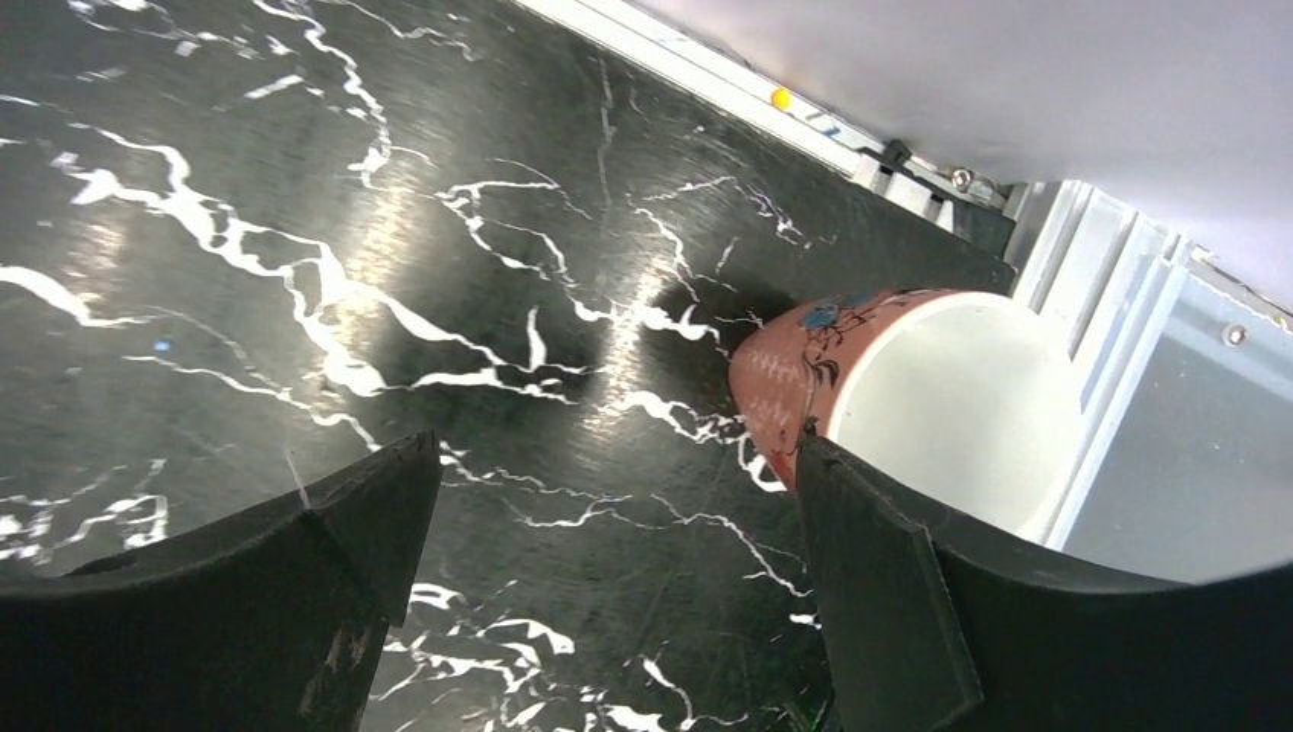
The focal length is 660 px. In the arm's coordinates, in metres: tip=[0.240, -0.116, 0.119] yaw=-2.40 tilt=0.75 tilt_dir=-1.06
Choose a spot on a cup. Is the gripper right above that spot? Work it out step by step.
Cup: pixel (927, 374)
Going straight down, the gripper lands at: (565, 378)
Error right in the image ≈ 0.107 m
Error up in the image ≈ 0.008 m
Image right, in the arm's axes = (cos(yaw), sin(yaw)) = (cos(-2.40), sin(-2.40)) = (-0.737, -0.675)
Image up, in the arm's axes = (-sin(yaw), cos(yaw)) = (0.675, -0.737)
Move = error right × image right + error up × image up = 0.107 × (-0.737, -0.675) + 0.008 × (0.675, -0.737) = (-0.073, -0.078) m
New position = tip + move = (0.240, -0.116) + (-0.073, -0.078) = (0.167, -0.194) m
Distance to move = √((-0.073)² + (-0.078)²) = 0.107 m
Lined up (within 0.02 m)? 0.107 ≥ 0.02, so no
